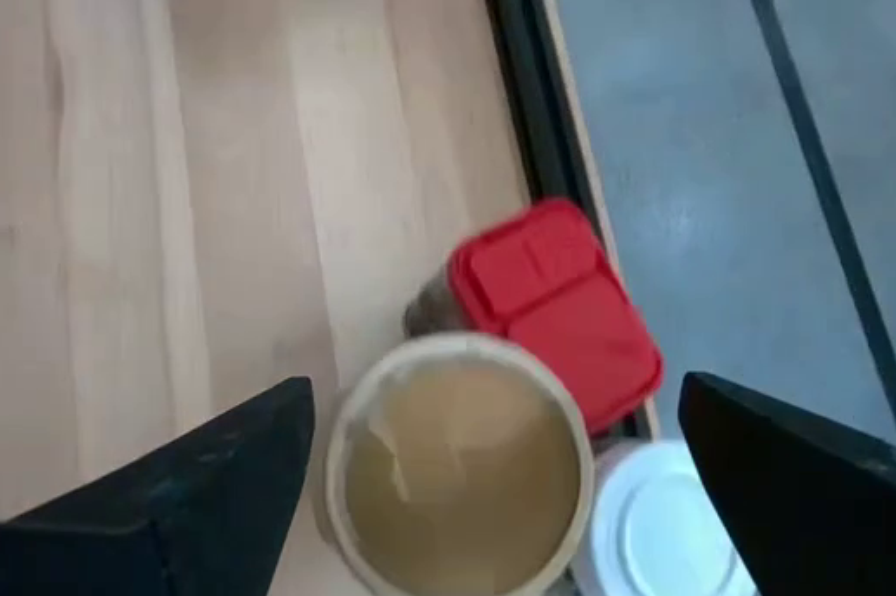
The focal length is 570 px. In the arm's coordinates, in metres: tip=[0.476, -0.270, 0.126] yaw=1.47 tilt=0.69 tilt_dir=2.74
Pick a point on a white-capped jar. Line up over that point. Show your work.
White-capped jar: pixel (664, 546)
Where the gripper would land: (471, 417)
Gap right in the image ≈ 0.046 m
Gap up in the image ≈ -0.028 m
Image right, in the arm's axes = (cos(yaw), sin(yaw)) = (cos(1.47), sin(1.47)) = (0.101, 0.995)
Image up, in the arm's axes = (-sin(yaw), cos(yaw)) = (-0.995, 0.101)
Move = gap right × image right + gap up × image up = 0.046 × (0.101, 0.995) + (-0.028) × (-0.995, 0.101) = (0.033, 0.043) m
New position = tip + move = (0.476, -0.270) + (0.033, 0.043) = (0.509, -0.227) m
Distance to move = √(0.033² + 0.043²) = 0.054 m
Already lined up (within 0.02 m)? 0.054 ≥ 0.02, so no
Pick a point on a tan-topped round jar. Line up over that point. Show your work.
Tan-topped round jar: pixel (461, 459)
Where the gripper would land: (471, 417)
Gap right in the image ≈ -0.002 m
Gap up in the image ≈ -0.009 m
Image right, in the arm's axes = (cos(yaw), sin(yaw)) = (cos(1.47), sin(1.47)) = (0.101, 0.995)
Image up, in the arm's axes = (-sin(yaw), cos(yaw)) = (-0.995, 0.101)
Move = gap right × image right + gap up × image up = -0.002 × (0.101, 0.995) + (-0.009) × (-0.995, 0.101) = (0.009, -0.003) m
New position = tip + move = (0.476, -0.270) + (0.009, -0.003) = (0.485, -0.273) m
Distance to move = √(0.009² + (-0.003)²) = 0.009 m
Already lined up (within 0.02 m)? 0.009 < 0.02, so yes
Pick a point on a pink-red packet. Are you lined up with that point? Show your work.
Pink-red packet: pixel (551, 321)
Where the gripper would land: (471, 417)
Gap right in the image ≈ 0.031 m
Gap up in the image ≈ 0.030 m
Image right, in the arm's axes = (cos(yaw), sin(yaw)) = (cos(1.47), sin(1.47)) = (0.101, 0.995)
Image up, in the arm's axes = (-sin(yaw), cos(yaw)) = (-0.995, 0.101)
Move = gap right × image right + gap up × image up = 0.031 × (0.101, 0.995) + 0.030 × (-0.995, 0.101) = (-0.027, 0.034) m
New position = tip + move = (0.476, -0.270) + (-0.027, 0.034) = (0.449, -0.236) m
Distance to move = √((-0.027)² + 0.034²) = 0.043 m
Lined up (within 0.02 m)? 0.043 ≥ 0.02, so no
